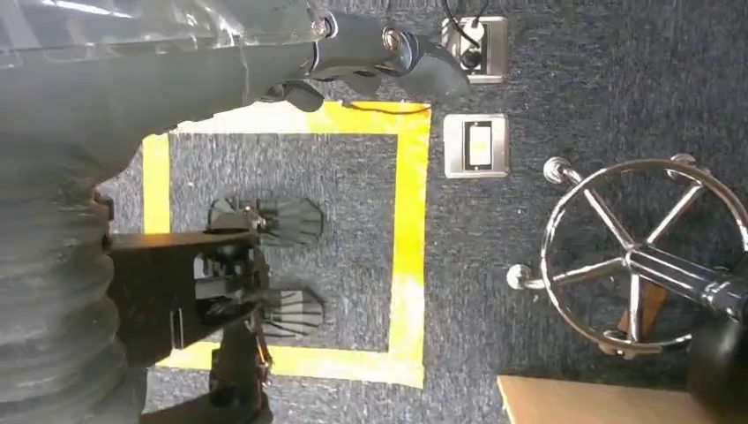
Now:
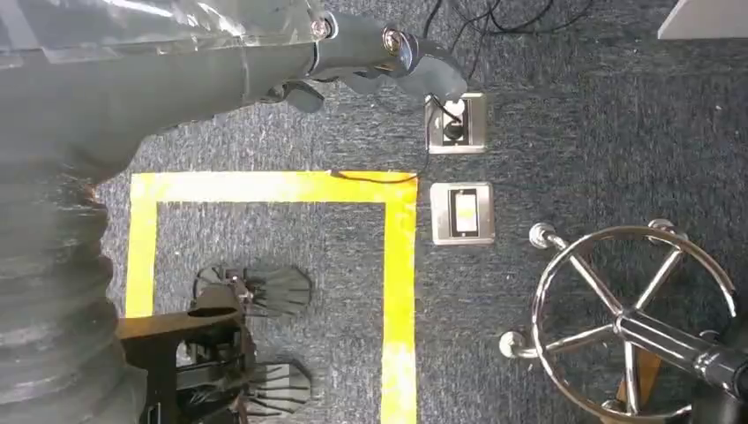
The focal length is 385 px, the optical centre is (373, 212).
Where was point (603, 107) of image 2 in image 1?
[635, 32]
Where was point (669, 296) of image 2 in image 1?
[682, 233]
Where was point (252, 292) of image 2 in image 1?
[265, 220]
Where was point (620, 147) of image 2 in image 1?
[649, 77]
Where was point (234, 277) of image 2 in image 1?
[247, 208]
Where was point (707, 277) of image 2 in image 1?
[725, 213]
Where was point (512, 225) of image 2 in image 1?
[526, 159]
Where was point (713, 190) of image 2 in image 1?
[744, 124]
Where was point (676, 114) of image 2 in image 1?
[715, 39]
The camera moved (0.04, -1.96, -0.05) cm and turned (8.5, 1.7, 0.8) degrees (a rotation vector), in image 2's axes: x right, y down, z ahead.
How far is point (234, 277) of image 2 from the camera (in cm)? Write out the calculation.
Same point in image 1: (247, 208)
Lens distortion: small
Without the rotation = (247, 208) rotated by (-8.5, -1.7, -0.8) degrees = (233, 268)
Shift in y = 268 - 277 = -9 px, too small to triangulate
Estimated depth ≈ 72.1 cm
